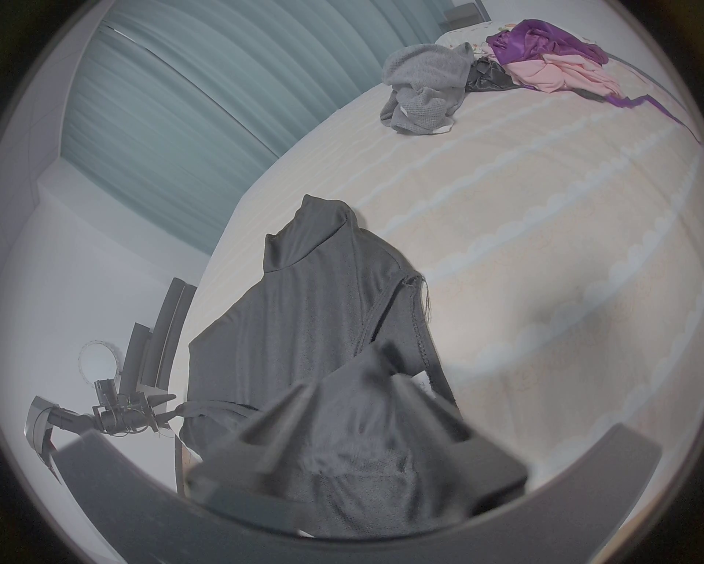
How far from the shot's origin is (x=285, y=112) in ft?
3.355

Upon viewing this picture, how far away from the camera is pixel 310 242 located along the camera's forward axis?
263 mm

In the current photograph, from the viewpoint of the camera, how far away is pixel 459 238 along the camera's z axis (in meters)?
0.146

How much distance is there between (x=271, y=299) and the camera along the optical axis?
0.876 ft

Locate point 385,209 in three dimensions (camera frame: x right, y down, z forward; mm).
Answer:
(40, -85, 215)

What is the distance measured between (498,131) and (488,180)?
0.105 meters

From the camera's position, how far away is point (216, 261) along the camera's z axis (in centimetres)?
72.2

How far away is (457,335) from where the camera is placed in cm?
11.8

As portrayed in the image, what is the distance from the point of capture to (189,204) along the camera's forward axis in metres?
1.542

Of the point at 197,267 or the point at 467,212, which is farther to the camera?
the point at 197,267

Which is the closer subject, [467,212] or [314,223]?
[467,212]

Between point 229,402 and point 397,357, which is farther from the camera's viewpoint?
point 229,402

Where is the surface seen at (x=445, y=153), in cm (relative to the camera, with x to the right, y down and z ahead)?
(11.9, -16.3, 19.7)

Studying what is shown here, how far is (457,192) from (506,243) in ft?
0.248

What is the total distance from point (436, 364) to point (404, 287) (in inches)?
2.51

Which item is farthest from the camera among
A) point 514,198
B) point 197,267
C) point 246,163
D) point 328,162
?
point 197,267

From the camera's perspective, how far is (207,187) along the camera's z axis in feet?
4.726

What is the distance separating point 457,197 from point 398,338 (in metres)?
0.146

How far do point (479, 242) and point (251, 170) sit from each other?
5.966 feet

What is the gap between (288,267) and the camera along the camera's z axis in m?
0.274

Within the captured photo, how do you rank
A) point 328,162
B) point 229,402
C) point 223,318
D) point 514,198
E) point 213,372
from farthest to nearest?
point 328,162, point 223,318, point 213,372, point 229,402, point 514,198

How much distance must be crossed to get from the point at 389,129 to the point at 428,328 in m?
0.388

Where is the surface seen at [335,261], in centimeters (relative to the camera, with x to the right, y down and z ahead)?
(-1.9, -2.4, 21.6)
